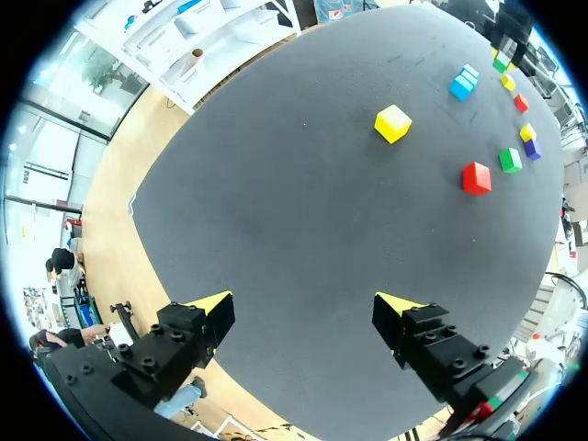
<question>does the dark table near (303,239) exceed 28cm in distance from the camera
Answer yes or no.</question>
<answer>No.</answer>
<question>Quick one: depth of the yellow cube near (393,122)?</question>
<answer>Maybe 17.2cm.</answer>
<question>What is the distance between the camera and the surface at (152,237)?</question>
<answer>It's roughly 25.4cm from the lens.</answer>
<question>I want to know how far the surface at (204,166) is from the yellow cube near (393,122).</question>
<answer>Around 25.1cm.</answer>
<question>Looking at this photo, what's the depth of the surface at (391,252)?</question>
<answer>19.0cm.</answer>
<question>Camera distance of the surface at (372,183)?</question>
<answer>I'd estimate 20.0cm.</answer>
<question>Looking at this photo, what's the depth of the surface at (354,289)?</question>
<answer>Estimated at 19.3cm.</answer>
